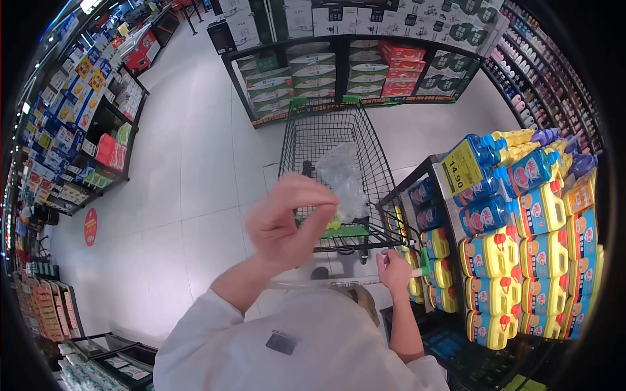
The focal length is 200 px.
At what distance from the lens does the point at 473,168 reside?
458mm

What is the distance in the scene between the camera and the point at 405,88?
1.537 meters

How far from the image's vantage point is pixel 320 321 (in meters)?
0.305

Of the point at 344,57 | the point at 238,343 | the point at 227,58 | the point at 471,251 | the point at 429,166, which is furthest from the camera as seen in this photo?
the point at 344,57

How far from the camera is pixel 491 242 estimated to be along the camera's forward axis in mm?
402

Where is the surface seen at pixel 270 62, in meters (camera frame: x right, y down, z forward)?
(-0.259, -1.050, 1.241)

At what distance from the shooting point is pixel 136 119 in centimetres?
200.9

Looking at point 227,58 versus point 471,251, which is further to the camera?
point 227,58

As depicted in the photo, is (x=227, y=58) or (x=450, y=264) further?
(x=227, y=58)

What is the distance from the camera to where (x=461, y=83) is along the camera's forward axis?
1436 millimetres

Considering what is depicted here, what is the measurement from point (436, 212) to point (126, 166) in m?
3.216

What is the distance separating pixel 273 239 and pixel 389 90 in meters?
1.907

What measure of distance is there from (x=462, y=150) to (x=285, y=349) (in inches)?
28.07

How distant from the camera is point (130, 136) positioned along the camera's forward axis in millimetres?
1919

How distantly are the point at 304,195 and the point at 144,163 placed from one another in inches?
105.54

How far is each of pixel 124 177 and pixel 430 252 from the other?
126.21 inches

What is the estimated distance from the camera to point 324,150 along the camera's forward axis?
1162mm

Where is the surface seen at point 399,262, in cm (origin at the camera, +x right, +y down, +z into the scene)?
(25.8, 16.9, 48.2)

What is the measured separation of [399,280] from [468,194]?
0.407 m

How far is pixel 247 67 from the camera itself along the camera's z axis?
1546 millimetres

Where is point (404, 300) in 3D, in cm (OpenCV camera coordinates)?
(25.9, 25.9, 42.6)

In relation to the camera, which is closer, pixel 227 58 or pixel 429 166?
pixel 429 166

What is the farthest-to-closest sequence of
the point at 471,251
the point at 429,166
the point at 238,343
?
the point at 429,166 → the point at 471,251 → the point at 238,343
